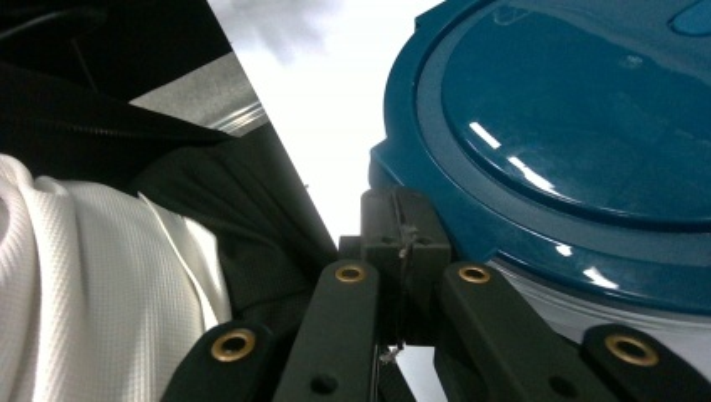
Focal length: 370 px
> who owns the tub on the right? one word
Unknown
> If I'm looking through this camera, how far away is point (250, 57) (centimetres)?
30.3
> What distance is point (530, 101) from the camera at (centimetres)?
10.0
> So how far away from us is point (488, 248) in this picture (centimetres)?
8.6
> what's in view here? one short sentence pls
A container with a blue lid on a white surface, some white textured fabric, dark fabric, and the black gripper.
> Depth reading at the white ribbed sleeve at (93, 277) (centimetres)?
19.5
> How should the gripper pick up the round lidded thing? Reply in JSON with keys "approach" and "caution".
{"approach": "open the jaws and grip the lid by its raised rim or an edge tab", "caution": "the lid is smooth and glossy so it may slip, and it could come off if it isn't latched"}
